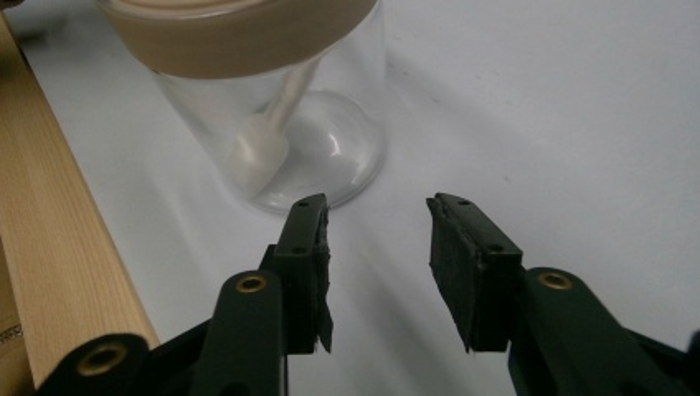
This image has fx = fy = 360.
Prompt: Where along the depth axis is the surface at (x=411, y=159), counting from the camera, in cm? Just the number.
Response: 16.3

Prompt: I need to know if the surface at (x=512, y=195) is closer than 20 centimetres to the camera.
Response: yes

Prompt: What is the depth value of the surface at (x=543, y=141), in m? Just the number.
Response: 0.160

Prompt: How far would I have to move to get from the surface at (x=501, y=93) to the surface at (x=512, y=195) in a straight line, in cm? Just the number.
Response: 5.9

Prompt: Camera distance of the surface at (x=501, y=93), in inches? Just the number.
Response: 7.0

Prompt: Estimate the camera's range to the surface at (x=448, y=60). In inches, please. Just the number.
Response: 7.6

